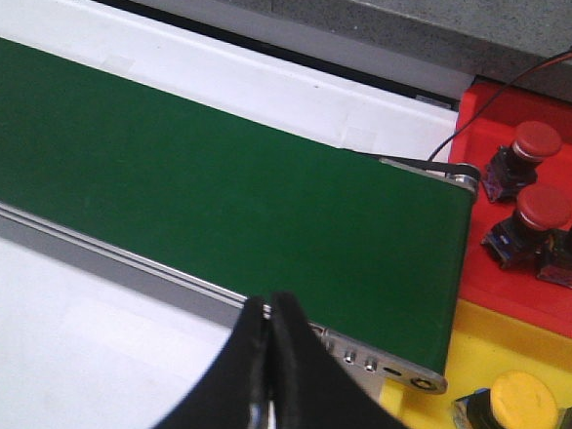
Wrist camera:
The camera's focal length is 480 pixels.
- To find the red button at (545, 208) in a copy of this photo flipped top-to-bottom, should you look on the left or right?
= right
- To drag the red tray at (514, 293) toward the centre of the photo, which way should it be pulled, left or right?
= left
